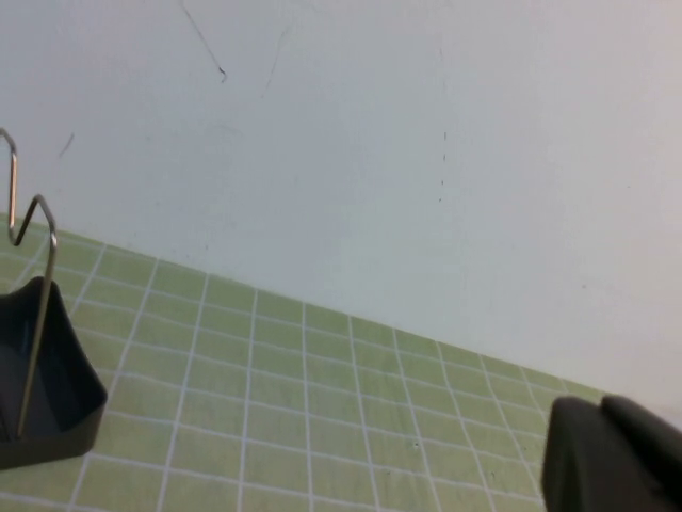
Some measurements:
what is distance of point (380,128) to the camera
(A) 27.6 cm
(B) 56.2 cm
B
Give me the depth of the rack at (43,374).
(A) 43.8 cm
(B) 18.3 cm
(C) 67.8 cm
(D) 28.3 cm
A
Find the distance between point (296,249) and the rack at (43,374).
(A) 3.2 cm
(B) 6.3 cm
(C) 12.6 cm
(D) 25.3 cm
D
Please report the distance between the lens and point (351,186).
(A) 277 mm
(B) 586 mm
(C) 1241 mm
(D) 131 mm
B
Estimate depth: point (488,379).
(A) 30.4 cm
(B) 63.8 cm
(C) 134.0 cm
B
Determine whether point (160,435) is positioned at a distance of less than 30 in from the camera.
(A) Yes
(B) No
A
